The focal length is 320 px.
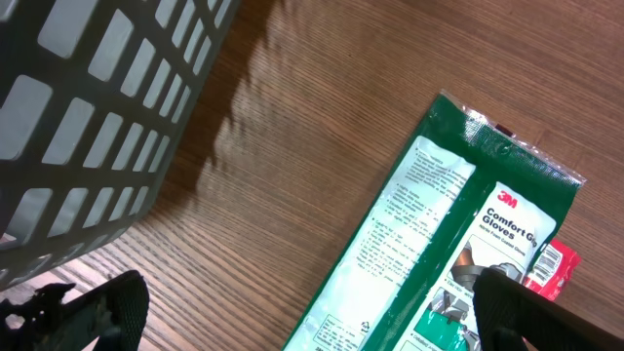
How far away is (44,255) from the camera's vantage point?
138mm

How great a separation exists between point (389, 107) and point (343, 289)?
0.496 ft

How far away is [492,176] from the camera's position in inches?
9.79

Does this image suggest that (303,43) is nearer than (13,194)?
No

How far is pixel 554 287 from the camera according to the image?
0.248 metres

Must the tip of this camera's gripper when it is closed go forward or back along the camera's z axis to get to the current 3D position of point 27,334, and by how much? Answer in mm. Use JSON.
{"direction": "back", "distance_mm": 36}

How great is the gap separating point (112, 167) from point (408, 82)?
0.737 feet

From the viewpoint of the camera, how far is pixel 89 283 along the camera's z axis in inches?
10.11

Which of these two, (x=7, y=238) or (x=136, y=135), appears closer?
(x=7, y=238)

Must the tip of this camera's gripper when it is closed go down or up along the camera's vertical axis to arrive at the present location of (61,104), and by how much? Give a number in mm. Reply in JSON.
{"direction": "up", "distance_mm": 59}

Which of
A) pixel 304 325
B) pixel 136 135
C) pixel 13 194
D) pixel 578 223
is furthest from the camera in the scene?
pixel 578 223

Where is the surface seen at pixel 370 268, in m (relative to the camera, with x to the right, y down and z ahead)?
(0.043, 0.070, 0.241)

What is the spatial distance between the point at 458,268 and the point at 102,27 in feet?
0.846

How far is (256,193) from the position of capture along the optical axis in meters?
0.261

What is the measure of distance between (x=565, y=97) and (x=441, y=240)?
0.167m

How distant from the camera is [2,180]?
10.2 centimetres

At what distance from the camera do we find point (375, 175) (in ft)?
0.860

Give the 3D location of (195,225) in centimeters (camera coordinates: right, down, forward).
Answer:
(-9.7, 4.0, 25.9)

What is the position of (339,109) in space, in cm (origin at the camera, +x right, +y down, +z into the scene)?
(2.2, -5.6, 26.6)

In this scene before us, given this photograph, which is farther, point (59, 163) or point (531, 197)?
point (531, 197)

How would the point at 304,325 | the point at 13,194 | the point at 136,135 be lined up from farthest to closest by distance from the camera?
the point at 304,325
the point at 136,135
the point at 13,194

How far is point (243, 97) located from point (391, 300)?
20.1cm

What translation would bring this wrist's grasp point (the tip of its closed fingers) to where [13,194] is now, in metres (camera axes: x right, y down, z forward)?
(-0.103, -0.027, 0.014)

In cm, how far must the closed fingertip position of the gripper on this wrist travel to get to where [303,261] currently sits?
16.6

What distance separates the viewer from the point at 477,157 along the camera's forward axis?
25.4 centimetres

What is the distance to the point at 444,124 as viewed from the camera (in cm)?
26.2

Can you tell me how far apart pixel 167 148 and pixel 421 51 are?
0.720ft
